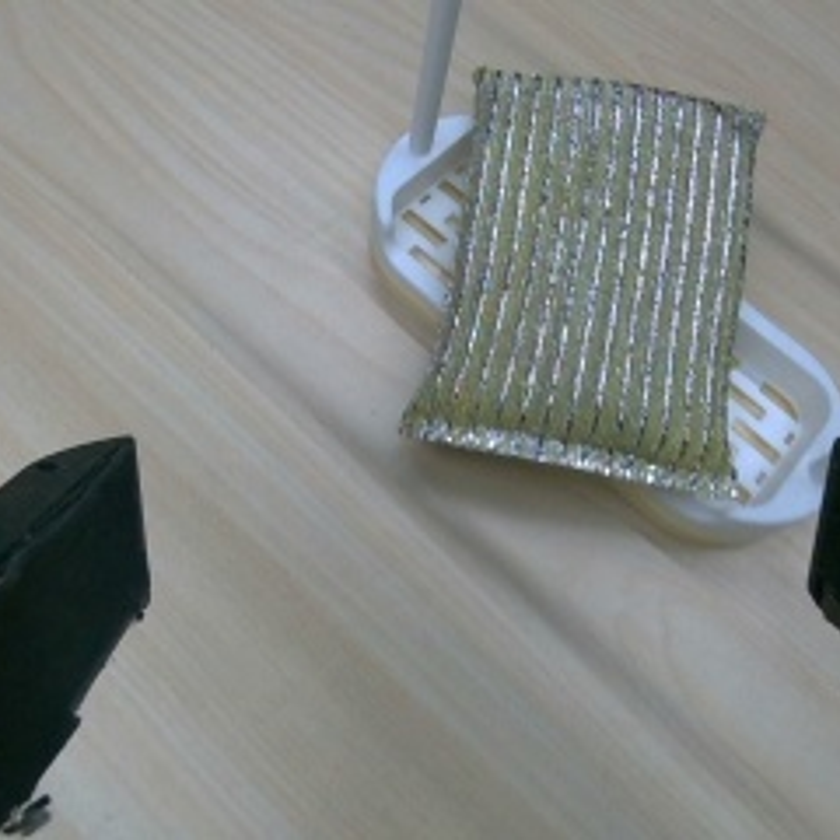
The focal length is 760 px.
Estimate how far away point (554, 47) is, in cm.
30.4
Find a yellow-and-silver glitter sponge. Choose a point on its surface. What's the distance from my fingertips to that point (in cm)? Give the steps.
Where the fingertips would meet: pixel (471, 478), depth ≈ 11.2 cm
Yellow-and-silver glitter sponge: pixel (575, 379), depth ≈ 21.5 cm
Ahead = object depth − fingertip depth = 21.5 − 11.2 = 10.3 cm
Right of the fingertips ≈ 3.8 cm
Down from the fingertips ≈ -2.0 cm
Straight-line distance = √(ahead² + right² + down²) = √(10.3² + 3.8² + (-2.0)²) = 11.2 cm
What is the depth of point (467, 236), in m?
0.232
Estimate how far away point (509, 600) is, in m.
0.222
